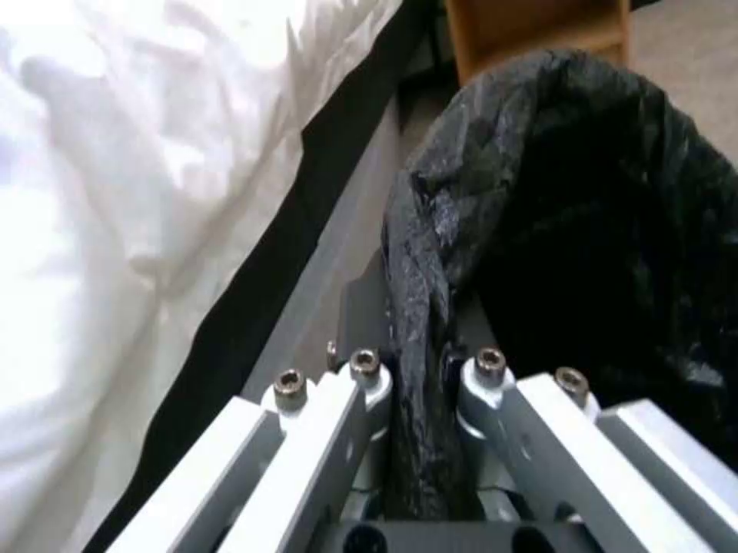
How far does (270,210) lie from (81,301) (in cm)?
19.0

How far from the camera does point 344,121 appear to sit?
0.623 m

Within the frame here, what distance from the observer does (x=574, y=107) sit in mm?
137

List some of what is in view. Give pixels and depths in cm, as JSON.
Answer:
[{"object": "glossy black bag", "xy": [600, 223], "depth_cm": 16.2}]

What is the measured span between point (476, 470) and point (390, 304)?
0.040m

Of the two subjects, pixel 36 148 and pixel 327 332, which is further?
pixel 327 332

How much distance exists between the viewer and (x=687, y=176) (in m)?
0.148

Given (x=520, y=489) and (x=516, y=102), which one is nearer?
(x=520, y=489)

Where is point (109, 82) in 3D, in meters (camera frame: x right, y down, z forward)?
(-0.172, -0.096, 0.246)

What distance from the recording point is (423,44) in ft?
4.369

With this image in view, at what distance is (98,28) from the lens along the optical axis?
24.4 cm

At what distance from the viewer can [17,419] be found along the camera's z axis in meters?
0.193

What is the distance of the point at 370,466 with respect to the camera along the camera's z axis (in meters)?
0.096

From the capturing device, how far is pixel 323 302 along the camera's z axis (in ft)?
1.619

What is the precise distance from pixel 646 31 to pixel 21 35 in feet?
4.248

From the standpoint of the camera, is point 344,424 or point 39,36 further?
point 39,36

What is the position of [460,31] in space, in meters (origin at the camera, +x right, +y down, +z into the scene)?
(0.252, -0.506, 1.025)
